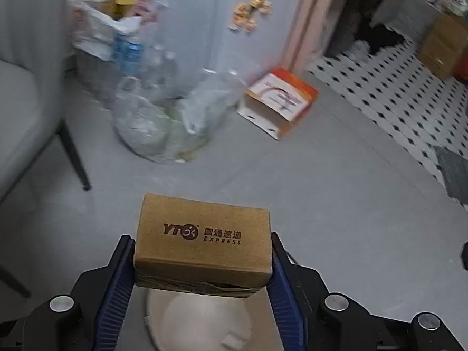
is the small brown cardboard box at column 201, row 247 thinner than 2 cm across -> no
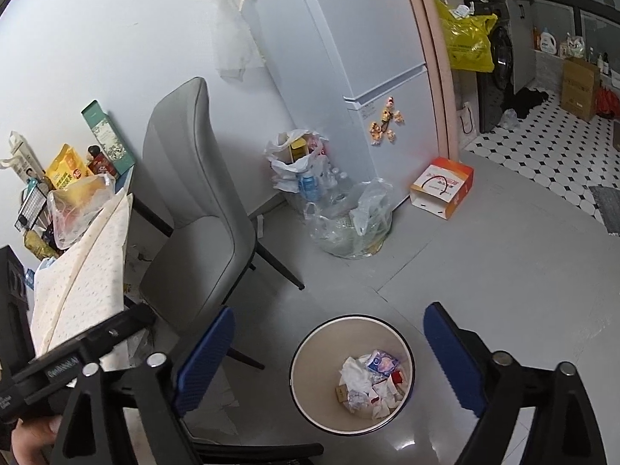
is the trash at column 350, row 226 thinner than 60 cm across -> yes
